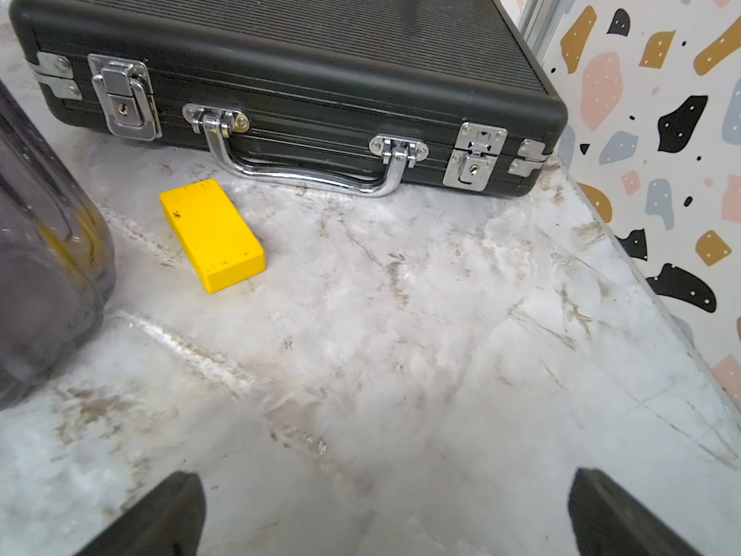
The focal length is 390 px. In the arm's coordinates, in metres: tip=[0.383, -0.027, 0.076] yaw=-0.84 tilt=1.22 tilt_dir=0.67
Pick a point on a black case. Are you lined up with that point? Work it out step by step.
Black case: at (348, 55)
Where the gripper would land, going straight down: (361, 544)
Offset right in the image ≈ -0.028 m
Offset up in the image ≈ 0.195 m
Image right, in the arm's axes = (cos(yaw), sin(yaw)) = (cos(-0.84), sin(-0.84)) = (0.667, -0.745)
Image up, in the arm's axes = (-sin(yaw), cos(yaw)) = (0.745, 0.667)
Move = offset right × image right + offset up × image up = -0.028 × (0.667, -0.745) + 0.195 × (0.745, 0.667) = (0.127, 0.151) m
New position = tip + move = (0.383, -0.027) + (0.127, 0.151) = (0.510, 0.124) m
Distance to move = √(0.127² + 0.151²) = 0.197 m
Lined up (within 0.02 m)? 0.197 ≥ 0.02, so no
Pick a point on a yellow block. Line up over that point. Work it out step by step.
Yellow block: at (225, 251)
Where the gripper would land, going straight down: (361, 544)
Offset right in the image ≈ -0.074 m
Offset up in the image ≈ 0.104 m
Image right, in the arm's axes = (cos(yaw), sin(yaw)) = (cos(-0.84), sin(-0.84)) = (0.667, -0.745)
Image up, in the arm's axes = (-sin(yaw), cos(yaw)) = (0.745, 0.667)
Move = offset right × image right + offset up × image up = -0.074 × (0.667, -0.745) + 0.104 × (0.745, 0.667) = (0.028, 0.124) m
New position = tip + move = (0.383, -0.027) + (0.028, 0.124) = (0.411, 0.097) m
Distance to move = √(0.028² + 0.124²) = 0.127 m
Lined up already (within 0.02 m)? 0.127 ≥ 0.02, so no
